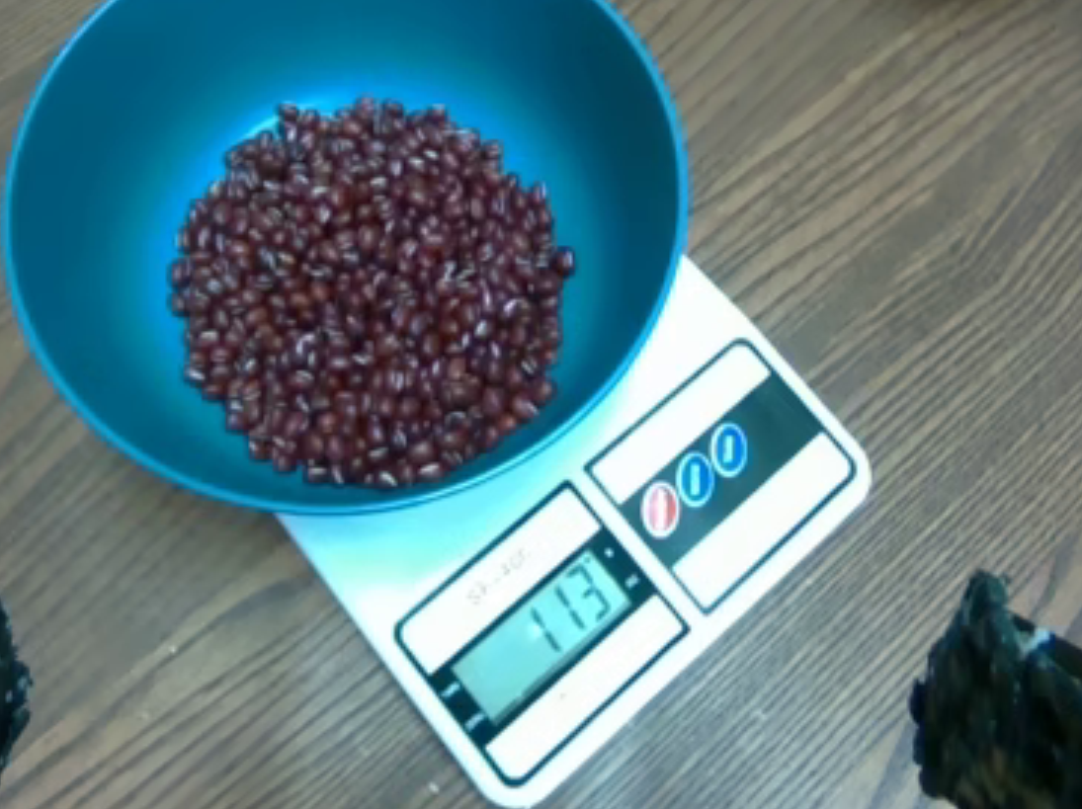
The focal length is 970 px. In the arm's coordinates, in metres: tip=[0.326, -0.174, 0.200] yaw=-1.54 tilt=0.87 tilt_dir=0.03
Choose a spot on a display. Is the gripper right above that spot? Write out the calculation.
Display: at (555, 620)
Spot straight below the gripper: (483, 702)
Offset right in the picture ≈ 0.021 m
Offset up in the picture ≈ 0.022 m
Picture right, in the arm's axes = (cos(yaw), sin(yaw)) = (cos(-1.54), sin(-1.54)) = (0.031, -1.000)
Picture up, in the arm's axes = (-sin(yaw), cos(yaw)) = (1.000, 0.031)
Move = offset right · picture right + offset up · picture up = 0.021 · (0.031, -1.000) + 0.022 · (1.000, 0.031) = (0.023, -0.020) m
Target = tip + move = (0.326, -0.174) + (0.023, -0.020) = (0.349, -0.194) m
Distance to move = √(0.023² + (-0.020)²) = 0.030 m
Lined up (within 0.02 m)? 0.030 ≥ 0.02, so no
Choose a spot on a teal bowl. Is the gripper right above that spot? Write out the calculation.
Teal bowl: at (324, 7)
Spot straight below the gripper: (483, 702)
Offset right in the picture ≈ -0.049 m
Offset up in the picture ≈ 0.191 m
Picture right, in the arm's axes = (cos(yaw), sin(yaw)) = (cos(-1.54), sin(-1.54)) = (0.031, -1.000)
Picture up, in the arm's axes = (-sin(yaw), cos(yaw)) = (1.000, 0.031)
Move = offset right · picture right + offset up · picture up = -0.049 · (0.031, -1.000) + 0.191 · (1.000, 0.031) = (0.189, 0.055) m
Target = tip + move = (0.326, -0.174) + (0.189, 0.055) = (0.515, -0.119) m
Distance to move = √(0.189² + 0.055²) = 0.197 m
Lined up (within 0.02 m)? 0.197 ≥ 0.02, so no
